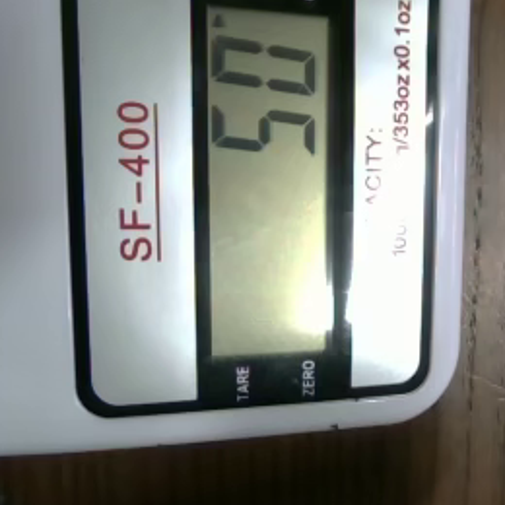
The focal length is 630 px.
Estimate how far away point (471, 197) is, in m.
0.121
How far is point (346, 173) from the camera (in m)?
0.099
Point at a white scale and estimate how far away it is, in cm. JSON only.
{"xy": [131, 261], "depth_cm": 9.1}
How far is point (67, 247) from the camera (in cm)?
8.9
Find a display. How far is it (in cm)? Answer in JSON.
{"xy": [269, 86], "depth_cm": 9.4}
